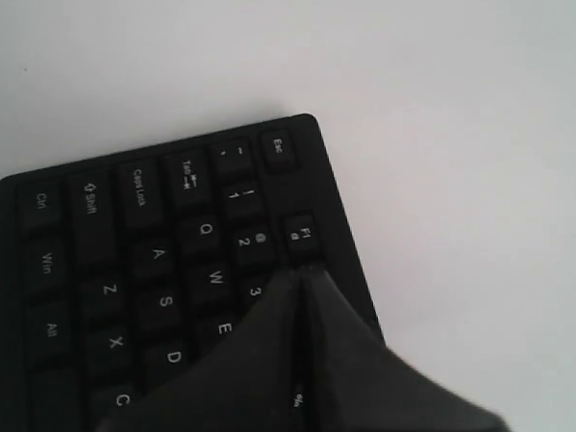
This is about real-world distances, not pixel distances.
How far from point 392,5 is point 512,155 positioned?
3.83 inches

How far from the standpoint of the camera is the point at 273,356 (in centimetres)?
7.6

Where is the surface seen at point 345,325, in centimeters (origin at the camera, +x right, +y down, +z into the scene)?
(1.1, 2.0, 8.7)

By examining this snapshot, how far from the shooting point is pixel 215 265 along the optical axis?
0.176 metres

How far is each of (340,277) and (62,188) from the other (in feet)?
0.371

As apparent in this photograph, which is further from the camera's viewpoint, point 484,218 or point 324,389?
point 484,218

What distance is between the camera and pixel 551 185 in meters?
0.210

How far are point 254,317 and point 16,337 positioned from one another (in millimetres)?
124

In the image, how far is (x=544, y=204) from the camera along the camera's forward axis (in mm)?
207

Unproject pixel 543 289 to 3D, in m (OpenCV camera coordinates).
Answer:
(0.106, 0.030, 0.197)

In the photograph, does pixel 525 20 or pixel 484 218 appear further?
pixel 525 20

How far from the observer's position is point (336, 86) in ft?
0.739

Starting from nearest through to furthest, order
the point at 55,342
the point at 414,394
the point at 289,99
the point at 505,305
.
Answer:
the point at 414,394
the point at 55,342
the point at 505,305
the point at 289,99

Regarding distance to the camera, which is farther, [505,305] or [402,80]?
[402,80]

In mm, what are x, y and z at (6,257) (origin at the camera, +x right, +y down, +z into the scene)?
(-105, 15, 182)

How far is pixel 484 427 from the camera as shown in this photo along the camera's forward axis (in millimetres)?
53

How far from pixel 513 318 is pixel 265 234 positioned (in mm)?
106

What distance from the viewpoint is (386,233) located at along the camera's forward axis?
20.4 centimetres

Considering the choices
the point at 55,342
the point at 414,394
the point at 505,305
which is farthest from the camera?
the point at 505,305

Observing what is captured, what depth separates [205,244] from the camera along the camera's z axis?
17.9cm

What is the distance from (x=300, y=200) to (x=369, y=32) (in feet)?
0.344

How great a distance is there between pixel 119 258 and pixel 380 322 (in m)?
0.104

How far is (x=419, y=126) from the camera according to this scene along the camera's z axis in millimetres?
219
